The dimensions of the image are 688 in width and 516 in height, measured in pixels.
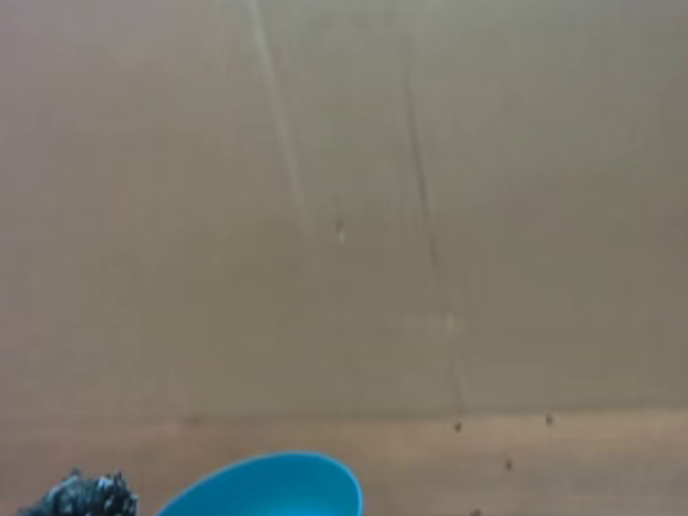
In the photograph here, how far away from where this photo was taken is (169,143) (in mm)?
692

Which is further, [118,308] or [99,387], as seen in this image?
[99,387]

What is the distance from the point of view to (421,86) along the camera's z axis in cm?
57.0

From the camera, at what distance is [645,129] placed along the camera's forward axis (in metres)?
0.509

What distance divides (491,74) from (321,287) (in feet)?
0.943

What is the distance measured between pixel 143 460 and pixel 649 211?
633 millimetres

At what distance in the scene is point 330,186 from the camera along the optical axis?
2.101 ft

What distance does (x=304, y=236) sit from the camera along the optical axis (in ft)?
2.203

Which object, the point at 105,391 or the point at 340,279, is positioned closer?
the point at 340,279

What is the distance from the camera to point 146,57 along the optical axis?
2.182ft

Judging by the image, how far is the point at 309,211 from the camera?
0.659 meters

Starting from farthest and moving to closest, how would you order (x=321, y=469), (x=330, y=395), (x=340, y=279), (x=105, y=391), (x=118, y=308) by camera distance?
(x=105, y=391) > (x=118, y=308) > (x=330, y=395) > (x=340, y=279) > (x=321, y=469)

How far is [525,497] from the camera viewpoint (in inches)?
20.48

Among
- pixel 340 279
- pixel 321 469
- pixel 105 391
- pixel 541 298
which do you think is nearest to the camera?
pixel 321 469

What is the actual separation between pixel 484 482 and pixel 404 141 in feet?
1.090

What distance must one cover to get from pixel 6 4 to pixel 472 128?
50.6 centimetres

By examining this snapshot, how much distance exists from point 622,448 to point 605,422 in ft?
0.151

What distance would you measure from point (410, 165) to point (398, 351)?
208 millimetres

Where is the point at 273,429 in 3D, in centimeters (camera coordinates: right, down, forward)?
(-8.2, 20.6, 75.0)

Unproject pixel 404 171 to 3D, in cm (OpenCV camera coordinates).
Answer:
(6.1, -8.4, 60.5)

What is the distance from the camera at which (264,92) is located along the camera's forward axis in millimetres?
630

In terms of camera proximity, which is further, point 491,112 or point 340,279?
point 340,279

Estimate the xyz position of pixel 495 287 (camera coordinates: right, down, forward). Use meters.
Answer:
(0.155, 0.029, 0.610)
